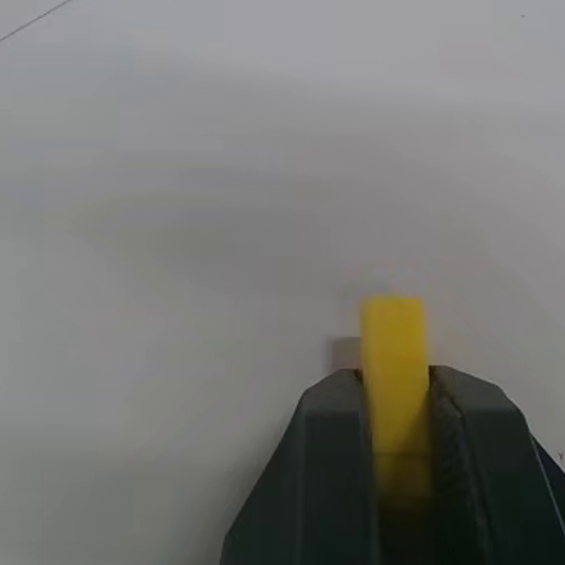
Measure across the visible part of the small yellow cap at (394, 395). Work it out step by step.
Actual size ≈ 3.1 cm
Edge pixels: (392, 294), (397, 513)
Size in pixels = √((397 - 392)² + (513 - 294)²) = 219 px
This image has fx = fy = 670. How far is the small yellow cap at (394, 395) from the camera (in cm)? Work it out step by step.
Depth = focal length × actual size / size in pixels = 670 × 3.1 / 219 = 9.5 cm
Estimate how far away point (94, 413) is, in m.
0.099
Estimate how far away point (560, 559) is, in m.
0.062
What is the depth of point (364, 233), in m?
0.118
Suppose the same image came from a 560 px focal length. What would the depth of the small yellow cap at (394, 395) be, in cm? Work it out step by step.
Depth = focal length × actual size / size in pixels = 560 × 3.1 / 219 = 7.9 cm
